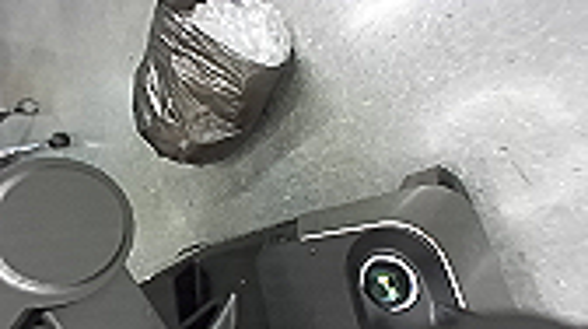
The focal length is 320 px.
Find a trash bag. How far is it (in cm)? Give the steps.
Location: (204, 85)
Edges: (145, 60), (258, 116)
Size in pixels = sqrt((258 - 145)**2 + (116 - 60)**2) = 126 px
Actual size ~ 22.5 cm
Distance from the camera = focal length * actual size / size in pixels = 320 * 22.5 / 126 = 57.1 cm
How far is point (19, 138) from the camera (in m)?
1.626
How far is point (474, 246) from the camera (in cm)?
31.3
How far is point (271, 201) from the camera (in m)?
0.718
